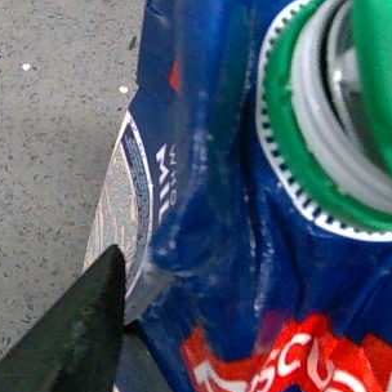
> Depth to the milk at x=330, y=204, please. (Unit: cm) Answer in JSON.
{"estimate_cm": 6.3}
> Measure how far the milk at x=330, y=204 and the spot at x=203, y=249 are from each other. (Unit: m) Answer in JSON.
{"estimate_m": 0.017}
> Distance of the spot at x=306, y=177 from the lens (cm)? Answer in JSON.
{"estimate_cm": 6.3}
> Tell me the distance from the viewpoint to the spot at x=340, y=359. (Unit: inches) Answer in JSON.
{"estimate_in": 2.9}
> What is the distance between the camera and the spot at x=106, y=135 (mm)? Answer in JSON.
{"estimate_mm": 266}
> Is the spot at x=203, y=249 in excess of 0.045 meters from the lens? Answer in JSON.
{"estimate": true}
